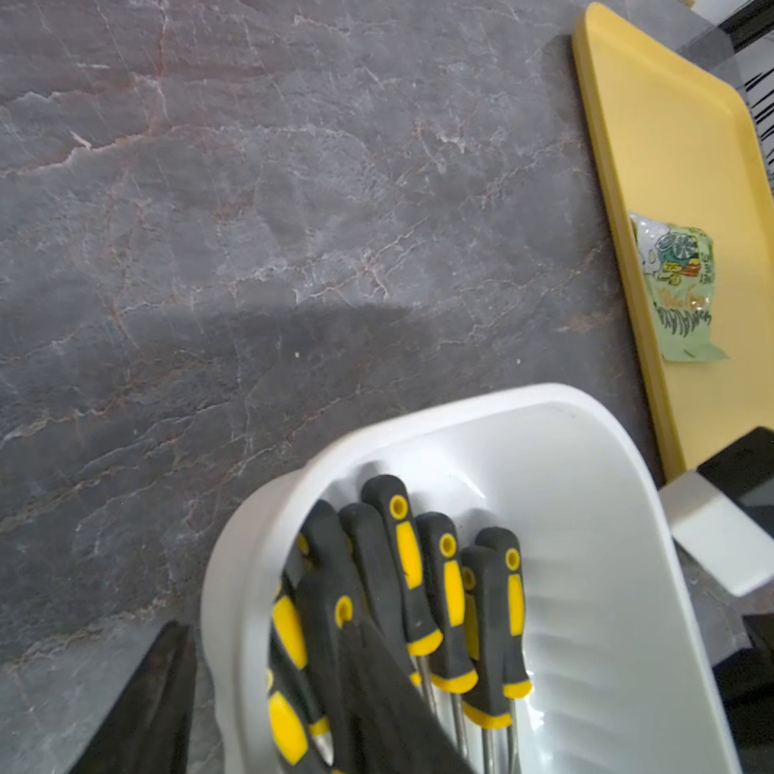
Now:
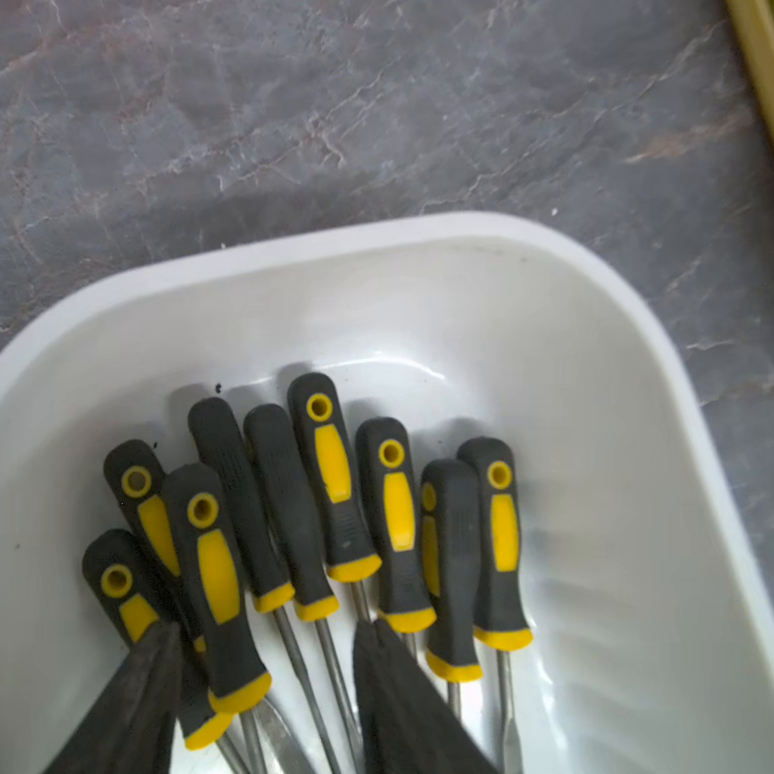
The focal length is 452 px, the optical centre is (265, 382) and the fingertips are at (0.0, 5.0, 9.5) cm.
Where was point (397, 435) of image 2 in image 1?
[450, 529]
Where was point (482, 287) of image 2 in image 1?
[531, 427]
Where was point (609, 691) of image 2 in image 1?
[586, 717]
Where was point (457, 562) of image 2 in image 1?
[492, 631]
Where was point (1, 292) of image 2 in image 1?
[97, 373]
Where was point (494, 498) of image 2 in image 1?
[509, 578]
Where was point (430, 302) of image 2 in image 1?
[477, 433]
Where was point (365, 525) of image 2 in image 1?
[427, 604]
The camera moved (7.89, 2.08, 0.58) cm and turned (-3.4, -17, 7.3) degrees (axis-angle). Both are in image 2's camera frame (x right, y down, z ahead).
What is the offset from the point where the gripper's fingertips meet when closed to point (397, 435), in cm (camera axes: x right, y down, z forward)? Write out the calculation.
Same point in image 1: (450, 529)
Lens distortion: small
With the camera's turn undone = (450, 529) rotated by (3.4, 17, -7.3) degrees = (649, 487)
Shift in x = 649 - 397 = 252 px
Pixels from centre = 649 - 265 = 384 px
Depth = (focal length × move right - pixels from centre × move ahead) / shift = (452 × 7.89 - 384 × 0.58) / 252 = (3566.28 - 222.72) / 252 = 3343.56 / 252 = 13.3 cm
Right of the camera = (x - centre x) × depth / focal length = (397 - 265) × 13.3 / 452 = 3.9 cm
Down from the camera = (y - centre y) × depth / focal length = (435 - 382) × 13.3 / 452 = 1.6 cm
From the fingertips = (right, down, depth) - fingertips = (3.9, 1.6, 13.3) - (0.0, 5.0, 9.5) = (3.9, -3.4, 3.8) cm
Between the fingers? no
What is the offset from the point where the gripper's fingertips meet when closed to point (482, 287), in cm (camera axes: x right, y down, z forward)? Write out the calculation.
Same point in image 1: (531, 427)
Lens distortion: small
With the camera's turn undone = (531, 427) rotated by (3.4, 17, -7.3) degrees = (760, 355)
Shift in x = 760 - 482 = 278 px
Pixels from centre = 760 - 265 = 495 px
Depth = (focal length × move right - pixels from centre × move ahead) / shift = (452 × 7.89 - 495 × 0.58) / 278 = (3566.28 - 287.1) / 278 = 3279.18 / 278 = 11.8 cm
Right of the camera ≈ 5.7 cm
Down from the camera ≈ -2.3 cm
From the fingertips = (right, down, depth) - fingertips = (5.7, -2.3, 11.8) - (0.0, 5.0, 9.5) = (5.7, -7.3, 2.3) cm
Between the fingers? no
